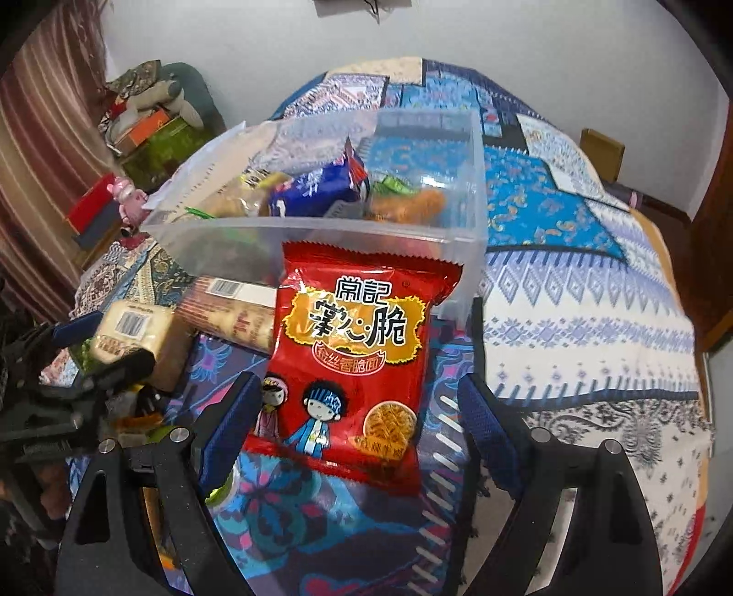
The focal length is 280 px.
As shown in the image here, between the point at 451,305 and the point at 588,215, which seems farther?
the point at 588,215

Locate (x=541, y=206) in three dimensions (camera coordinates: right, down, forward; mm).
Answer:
(165, -88, 206)

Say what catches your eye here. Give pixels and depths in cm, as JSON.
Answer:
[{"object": "red noodle-snack packet", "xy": [358, 358], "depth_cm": 12.0}]

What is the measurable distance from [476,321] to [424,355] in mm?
63

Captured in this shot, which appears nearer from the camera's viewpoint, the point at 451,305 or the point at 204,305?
the point at 451,305

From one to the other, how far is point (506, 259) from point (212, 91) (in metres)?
1.783

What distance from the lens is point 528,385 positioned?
0.131 meters

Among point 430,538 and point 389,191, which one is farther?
point 389,191

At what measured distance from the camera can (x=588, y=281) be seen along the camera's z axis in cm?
15.1

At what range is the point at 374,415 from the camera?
11.3 centimetres

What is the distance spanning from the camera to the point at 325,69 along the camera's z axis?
99.9 cm

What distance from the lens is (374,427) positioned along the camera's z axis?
0.111 meters

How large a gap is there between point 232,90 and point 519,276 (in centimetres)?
170.3

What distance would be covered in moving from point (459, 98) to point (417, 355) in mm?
463

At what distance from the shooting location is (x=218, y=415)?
78mm

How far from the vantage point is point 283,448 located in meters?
0.117

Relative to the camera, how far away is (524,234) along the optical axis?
0.188m

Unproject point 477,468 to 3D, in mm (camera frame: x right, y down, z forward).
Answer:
(57, 78, 110)
